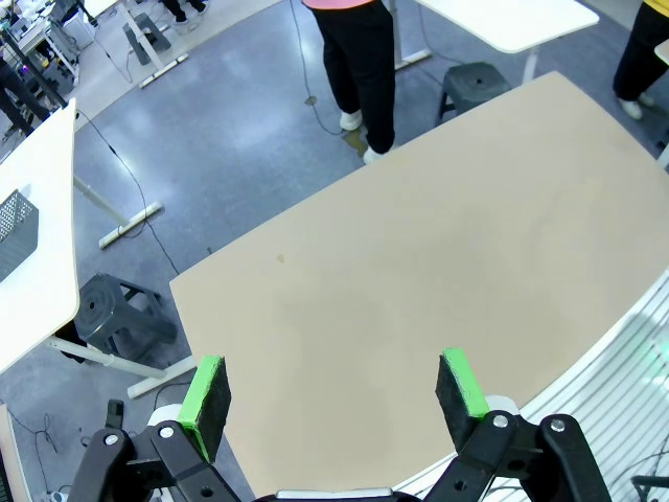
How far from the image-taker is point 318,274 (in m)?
0.759

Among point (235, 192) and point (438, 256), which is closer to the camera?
point (438, 256)

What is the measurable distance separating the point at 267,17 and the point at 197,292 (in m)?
3.049

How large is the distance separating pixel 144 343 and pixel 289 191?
3.595 feet

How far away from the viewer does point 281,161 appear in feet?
6.823

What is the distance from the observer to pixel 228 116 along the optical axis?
2.352 m

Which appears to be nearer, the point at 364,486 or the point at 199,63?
the point at 364,486

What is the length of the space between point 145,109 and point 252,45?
100.2 cm

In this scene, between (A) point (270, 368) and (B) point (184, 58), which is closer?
(A) point (270, 368)

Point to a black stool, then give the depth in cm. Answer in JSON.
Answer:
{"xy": [116, 315], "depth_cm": 143.6}

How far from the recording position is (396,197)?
800 mm

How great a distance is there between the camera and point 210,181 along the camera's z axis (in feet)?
6.982

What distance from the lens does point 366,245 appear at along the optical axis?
76.5 centimetres

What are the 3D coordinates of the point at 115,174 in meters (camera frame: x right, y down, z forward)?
(-1.573, -0.602, 2.378)

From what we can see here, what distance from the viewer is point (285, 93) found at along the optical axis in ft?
7.630

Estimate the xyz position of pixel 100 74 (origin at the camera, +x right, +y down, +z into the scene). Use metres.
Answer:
(-2.463, -1.933, 3.144)

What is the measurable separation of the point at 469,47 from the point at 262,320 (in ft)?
7.920

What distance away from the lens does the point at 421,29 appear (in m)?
2.388
